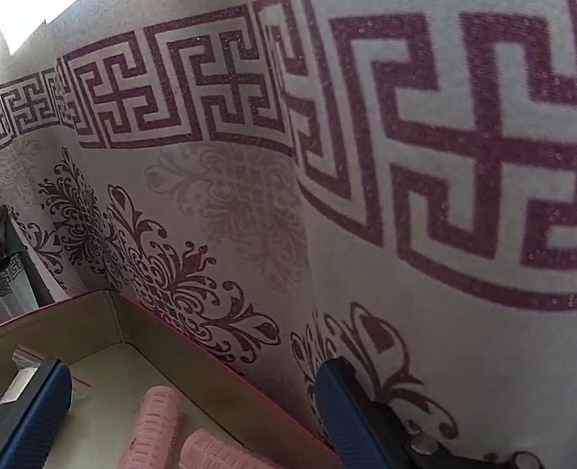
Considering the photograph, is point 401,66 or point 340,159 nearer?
point 401,66

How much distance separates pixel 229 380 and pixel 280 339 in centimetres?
4.1

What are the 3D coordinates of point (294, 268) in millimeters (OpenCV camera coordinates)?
(2, 13, 152)

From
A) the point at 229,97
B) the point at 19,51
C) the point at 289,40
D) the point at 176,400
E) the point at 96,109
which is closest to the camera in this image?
the point at 289,40

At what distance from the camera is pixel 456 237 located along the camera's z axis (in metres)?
0.06

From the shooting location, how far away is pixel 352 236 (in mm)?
79

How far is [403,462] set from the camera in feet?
0.23

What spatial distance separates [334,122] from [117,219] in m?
0.17

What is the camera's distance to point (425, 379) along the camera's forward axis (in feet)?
0.25

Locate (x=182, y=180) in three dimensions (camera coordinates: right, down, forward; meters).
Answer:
(-0.044, -0.023, 0.160)

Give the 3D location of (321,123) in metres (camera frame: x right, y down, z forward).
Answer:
(0.007, -0.021, 0.073)

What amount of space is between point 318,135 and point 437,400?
59mm

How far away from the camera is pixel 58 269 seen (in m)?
0.30

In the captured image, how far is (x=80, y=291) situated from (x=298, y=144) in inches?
12.24

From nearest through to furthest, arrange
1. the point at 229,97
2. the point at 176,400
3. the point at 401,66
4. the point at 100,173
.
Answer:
the point at 401,66 < the point at 229,97 < the point at 100,173 < the point at 176,400

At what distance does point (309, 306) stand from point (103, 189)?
12.2 centimetres

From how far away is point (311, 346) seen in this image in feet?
0.52

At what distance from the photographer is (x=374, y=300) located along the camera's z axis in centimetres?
8.2

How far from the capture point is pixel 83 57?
5.66 inches

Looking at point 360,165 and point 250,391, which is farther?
point 250,391

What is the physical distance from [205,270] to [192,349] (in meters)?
0.07

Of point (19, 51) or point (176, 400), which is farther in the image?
point (19, 51)

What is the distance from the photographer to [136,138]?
0.510 feet
